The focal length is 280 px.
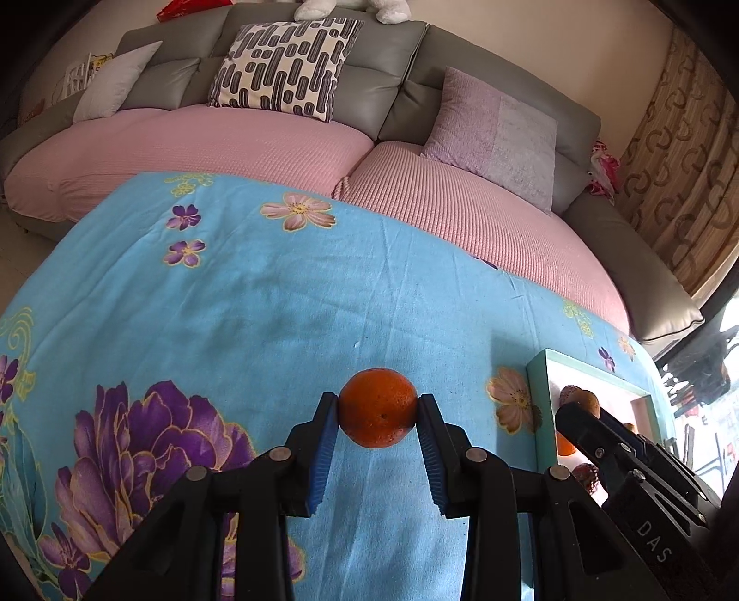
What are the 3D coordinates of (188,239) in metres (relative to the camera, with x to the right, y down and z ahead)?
(-0.183, -0.085, 0.226)

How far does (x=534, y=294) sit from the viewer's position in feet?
1.169

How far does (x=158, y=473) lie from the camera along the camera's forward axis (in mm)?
114

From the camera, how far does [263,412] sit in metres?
0.165

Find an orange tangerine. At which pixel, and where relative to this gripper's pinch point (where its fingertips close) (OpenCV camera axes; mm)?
[378,407], offset (2, -3, -22)

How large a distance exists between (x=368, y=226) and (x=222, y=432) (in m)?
0.264

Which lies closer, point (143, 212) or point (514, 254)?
point (143, 212)

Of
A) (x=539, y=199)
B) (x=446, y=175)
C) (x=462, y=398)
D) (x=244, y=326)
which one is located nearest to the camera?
(x=244, y=326)

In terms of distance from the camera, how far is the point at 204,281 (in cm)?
20.8

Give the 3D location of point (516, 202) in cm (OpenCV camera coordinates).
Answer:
(34.7, -30.1, 58.3)

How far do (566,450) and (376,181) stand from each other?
46.6 cm

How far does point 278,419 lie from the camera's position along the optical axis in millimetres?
166

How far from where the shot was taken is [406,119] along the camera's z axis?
69.6 centimetres

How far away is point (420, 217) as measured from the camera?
0.411 metres

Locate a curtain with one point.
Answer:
[683,167]

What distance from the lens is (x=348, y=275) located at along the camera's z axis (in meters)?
0.261

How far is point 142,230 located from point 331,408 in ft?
0.922

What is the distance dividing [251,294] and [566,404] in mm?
235

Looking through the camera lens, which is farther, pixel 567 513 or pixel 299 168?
pixel 299 168

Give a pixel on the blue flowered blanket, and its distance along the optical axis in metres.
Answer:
[276,296], 0.225 metres
